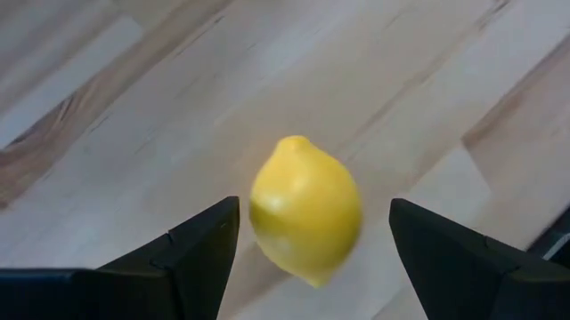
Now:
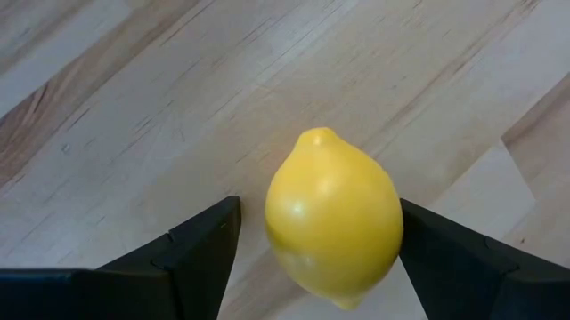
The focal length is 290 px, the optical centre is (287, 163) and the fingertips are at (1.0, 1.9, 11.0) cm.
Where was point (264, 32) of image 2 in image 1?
[259, 48]
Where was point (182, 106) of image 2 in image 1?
[186, 113]
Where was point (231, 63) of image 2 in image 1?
[229, 76]
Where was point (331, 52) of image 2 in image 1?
[315, 67]
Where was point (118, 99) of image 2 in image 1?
[132, 107]
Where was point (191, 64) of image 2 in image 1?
[195, 77]
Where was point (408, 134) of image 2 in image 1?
[379, 138]
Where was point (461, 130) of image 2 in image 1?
[426, 133]
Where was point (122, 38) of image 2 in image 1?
[136, 56]
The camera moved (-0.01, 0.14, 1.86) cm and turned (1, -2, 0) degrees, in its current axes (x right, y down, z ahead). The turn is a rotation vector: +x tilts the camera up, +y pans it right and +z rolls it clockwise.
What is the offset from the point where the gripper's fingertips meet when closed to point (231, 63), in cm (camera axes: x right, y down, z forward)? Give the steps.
Match in image 1: (229, 76)
Lens distortion: small
Corrected for the turn = (229, 76) rotated by (-1, 2, 0) degrees = (240, 82)
Disparity in y = 82 - 63 = 19 px
Pixels from centre = 82 - 163 = -81 px
Depth = (focal length * move down - pixels from centre * move ahead) / disparity = (290 * 0.14 - (-81) * 1.86) / 19 = (40.6 - (-150.66)) / 19 = 191.26 / 19 = 10.1 cm
Right of the camera = (x - centre x) * depth / focal length = (231 - 287) * 10.1 / 290 = -2.0 cm
Down from the camera = (y - centre y) * depth / focal length = (63 - 163) * 10.1 / 290 = -3.5 cm
From the fingertips = (right, down, depth) - fingertips = (-2.0, -3.5, 10.1) - (1.0, 1.9, 11.0) = (-3.0, -5.4, -0.9) cm
Between the fingers? no
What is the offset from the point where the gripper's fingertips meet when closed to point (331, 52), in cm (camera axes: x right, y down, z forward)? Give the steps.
Match in image 1: (315, 67)
Lens distortion: small
Corrected for the turn = (315, 67) rotated by (-1, 2, 0) degrees = (325, 72)
Disparity in y = 72 - 52 = 20 px
Pixels from centre = 72 - 163 = -91 px
Depth = (focal length * move down - pixels from centre * move ahead) / disparity = (290 * 0.14 - (-91) * 1.86) / 20 = (40.6 - (-169.26)) / 20 = 209.86 / 20 = 10.5 cm
Right of the camera = (x - centre x) * depth / focal length = (331 - 287) * 10.5 / 290 = 1.6 cm
Down from the camera = (y - centre y) * depth / focal length = (52 - 163) * 10.5 / 290 = -4.0 cm
From the fingertips = (right, down, depth) - fingertips = (1.6, -4.0, 10.5) - (1.0, 1.9, 11.0) = (0.6, -5.9, -0.5) cm
Between the fingers? no
